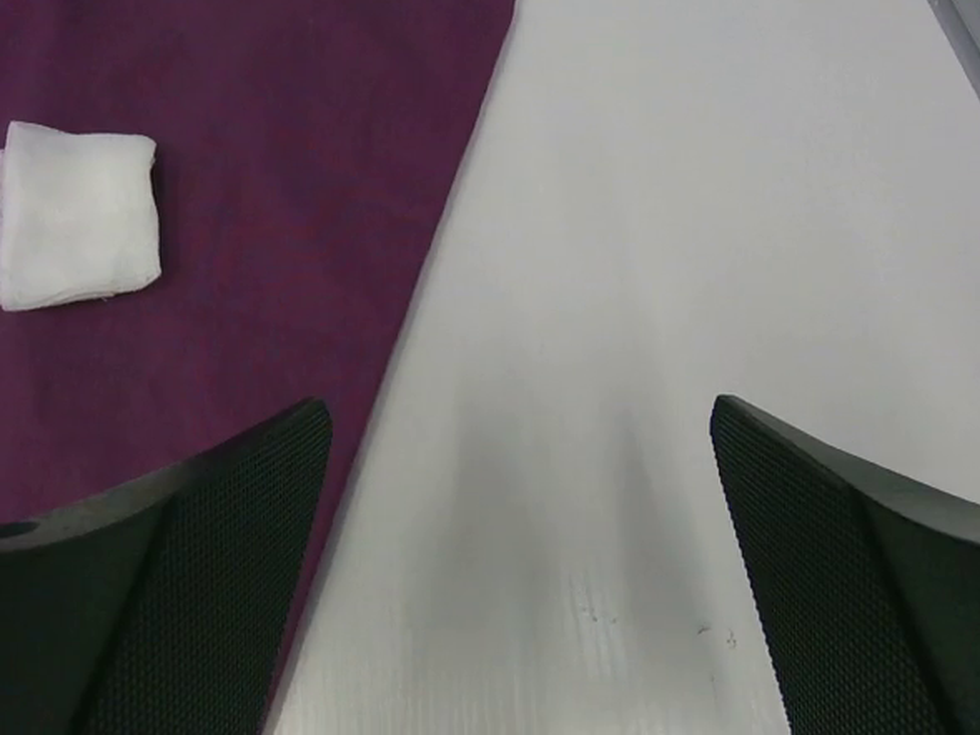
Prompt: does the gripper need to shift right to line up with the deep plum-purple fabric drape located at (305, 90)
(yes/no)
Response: No.

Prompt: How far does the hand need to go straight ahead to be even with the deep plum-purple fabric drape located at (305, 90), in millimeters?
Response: Approx. 177 millimeters.

